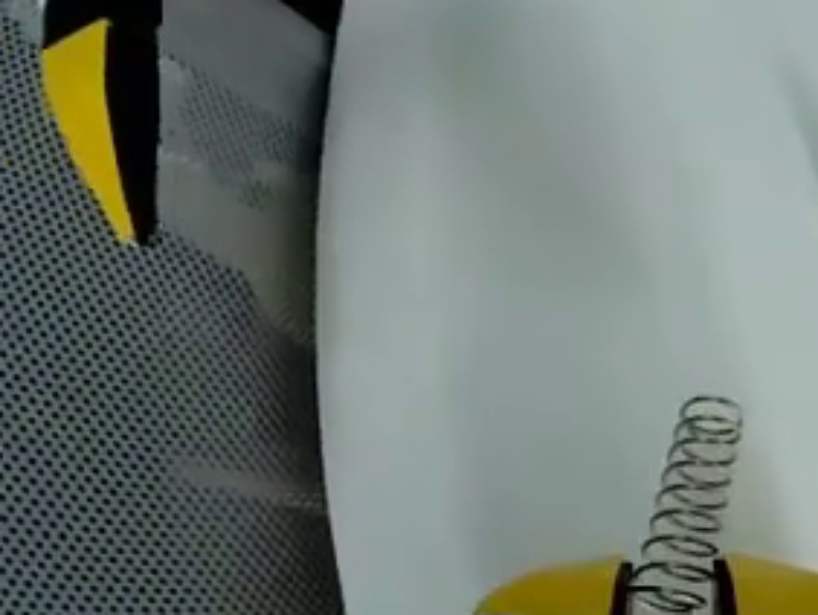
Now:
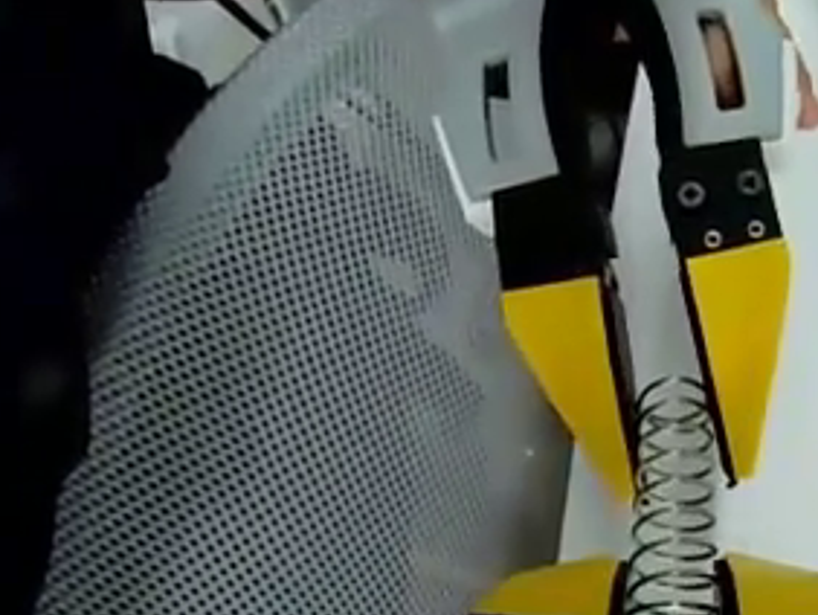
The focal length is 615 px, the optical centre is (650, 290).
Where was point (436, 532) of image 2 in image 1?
[199, 426]
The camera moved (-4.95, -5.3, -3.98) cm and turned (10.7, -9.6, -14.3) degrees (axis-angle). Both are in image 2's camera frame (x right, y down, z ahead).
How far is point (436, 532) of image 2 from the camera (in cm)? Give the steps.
Match in image 1: (199, 426)
Lens distortion: too large to triangulate
Depth ≈ 21.7 cm
